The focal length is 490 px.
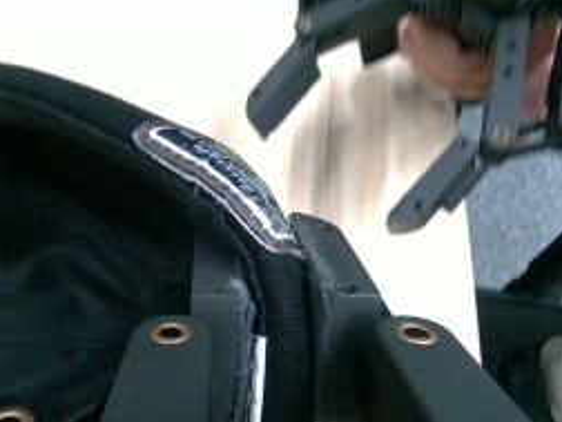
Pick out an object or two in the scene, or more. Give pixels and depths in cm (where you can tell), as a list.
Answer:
- small sewn label (221, 181)
- pale bench (27, 14): 29.9 cm

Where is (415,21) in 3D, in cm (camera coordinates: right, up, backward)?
(6.1, 8.7, -23.3)

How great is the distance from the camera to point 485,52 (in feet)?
0.759

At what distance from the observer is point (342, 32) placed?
0.214 metres

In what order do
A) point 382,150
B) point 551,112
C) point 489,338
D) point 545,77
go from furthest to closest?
point 489,338
point 382,150
point 545,77
point 551,112

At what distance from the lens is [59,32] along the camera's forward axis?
0.296 metres

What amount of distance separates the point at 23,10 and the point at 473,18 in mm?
267

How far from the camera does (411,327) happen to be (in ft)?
0.251

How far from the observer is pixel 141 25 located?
30.9 centimetres

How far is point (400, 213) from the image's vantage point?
180 millimetres

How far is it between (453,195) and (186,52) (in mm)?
196

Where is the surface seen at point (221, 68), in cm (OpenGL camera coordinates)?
(-3.8, 9.0, -30.5)

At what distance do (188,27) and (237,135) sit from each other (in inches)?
3.42

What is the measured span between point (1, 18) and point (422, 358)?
1.094ft

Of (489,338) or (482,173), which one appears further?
(489,338)

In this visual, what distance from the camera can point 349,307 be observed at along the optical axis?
0.264 ft

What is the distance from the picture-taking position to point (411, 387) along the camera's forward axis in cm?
6.3

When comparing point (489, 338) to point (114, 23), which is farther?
point (489, 338)
